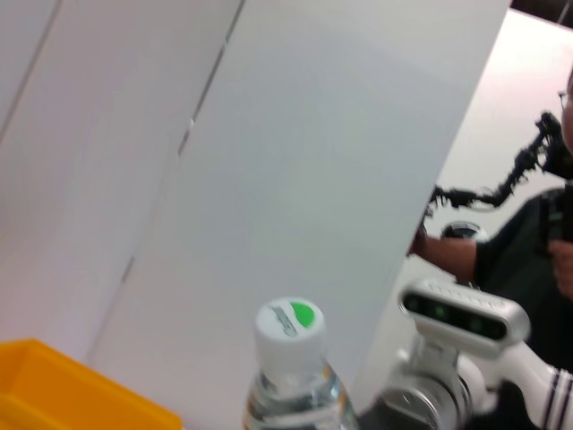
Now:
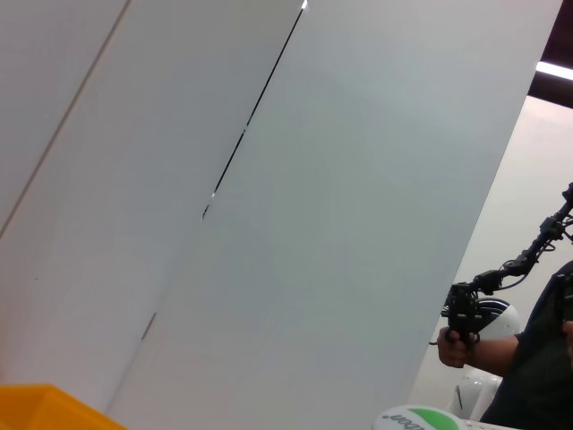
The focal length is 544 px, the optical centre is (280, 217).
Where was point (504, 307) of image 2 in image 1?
[475, 231]
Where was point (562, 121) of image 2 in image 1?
[546, 39]
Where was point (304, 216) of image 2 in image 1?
[277, 161]
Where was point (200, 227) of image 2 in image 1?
[173, 174]
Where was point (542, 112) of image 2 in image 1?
[525, 30]
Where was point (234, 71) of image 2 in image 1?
[200, 15]
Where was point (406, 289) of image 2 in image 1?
[375, 231]
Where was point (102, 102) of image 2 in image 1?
[62, 65]
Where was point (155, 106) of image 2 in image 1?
[118, 61]
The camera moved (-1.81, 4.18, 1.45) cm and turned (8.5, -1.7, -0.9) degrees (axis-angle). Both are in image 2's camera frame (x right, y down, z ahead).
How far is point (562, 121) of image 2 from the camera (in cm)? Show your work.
Match in image 1: (546, 39)
Lens distortion: small
Corrected for the turn = (546, 39) rotated by (-8.5, 1.7, 0.9) degrees = (558, 127)
Shift in y = 127 - 121 = 6 px, too small to triangulate
Estimated depth ≈ 325.9 cm
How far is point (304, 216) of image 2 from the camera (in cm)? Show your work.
Match in image 1: (277, 161)
Lens distortion: small
Corrected for the turn = (277, 161) rotated by (-8.5, 1.7, 0.9) degrees = (293, 242)
Shift in y = 242 - 216 = 26 px
Pixels from centre = 242 - 217 = 25 px
Depth = (focal length * move down - pixels from centre * move ahead) / shift = (544 * 4.18 - 25 * 1.45) / 26 = (2273.92 - 36.25) / 26 = 2237.67 / 26 = 86.1 cm
